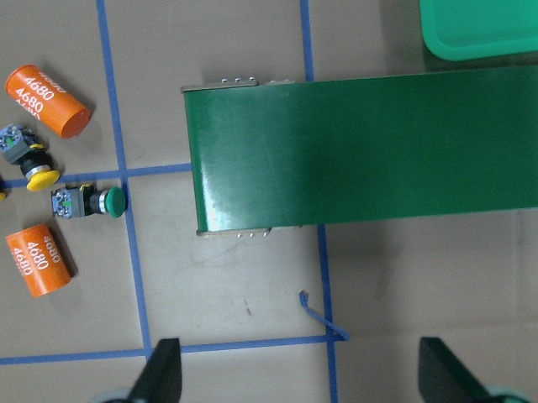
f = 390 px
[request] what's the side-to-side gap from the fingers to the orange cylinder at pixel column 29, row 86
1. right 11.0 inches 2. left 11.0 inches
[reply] 2. left 11.0 inches
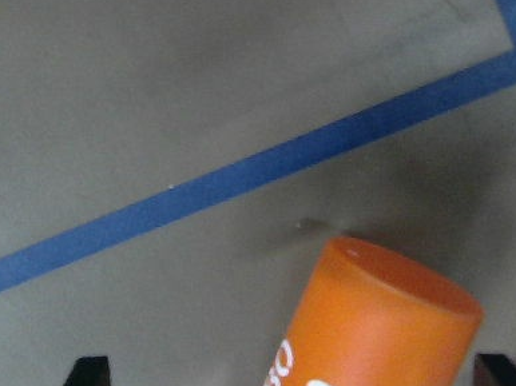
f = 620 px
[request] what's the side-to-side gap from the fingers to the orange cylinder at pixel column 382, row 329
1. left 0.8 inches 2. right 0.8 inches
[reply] 2. right 0.8 inches
